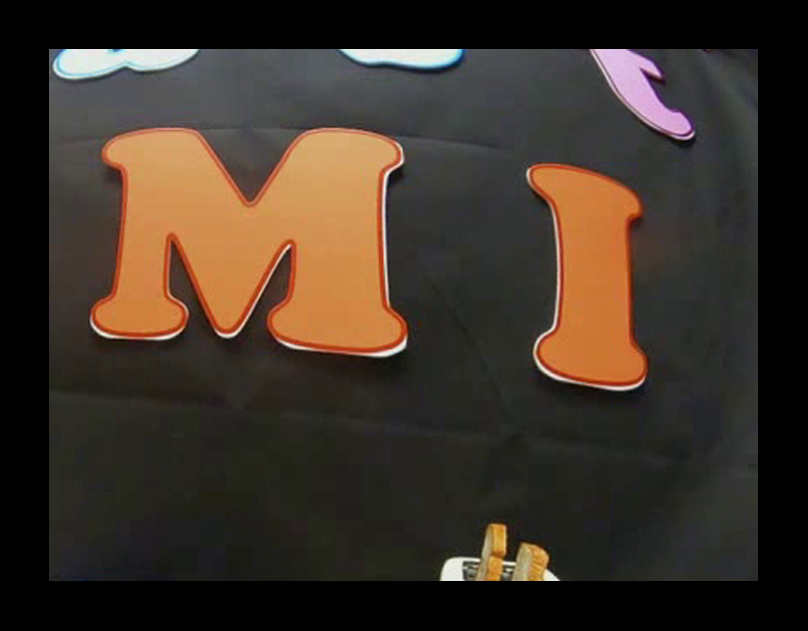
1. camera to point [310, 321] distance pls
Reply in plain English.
Maybe 0.587 metres.
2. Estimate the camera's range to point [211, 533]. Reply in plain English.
It's about 0.517 metres away.
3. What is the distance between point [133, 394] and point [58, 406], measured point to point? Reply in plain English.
Somewhere around 0.097 metres.
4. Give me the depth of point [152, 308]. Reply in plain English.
0.570 metres.
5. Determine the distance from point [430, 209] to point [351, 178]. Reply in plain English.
It's about 0.098 metres.
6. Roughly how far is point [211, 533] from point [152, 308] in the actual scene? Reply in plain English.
I'd say 0.292 metres.
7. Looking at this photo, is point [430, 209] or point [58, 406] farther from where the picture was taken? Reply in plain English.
That would be point [430, 209].
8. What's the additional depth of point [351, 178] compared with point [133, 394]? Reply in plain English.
My estimate is 0.106 metres.
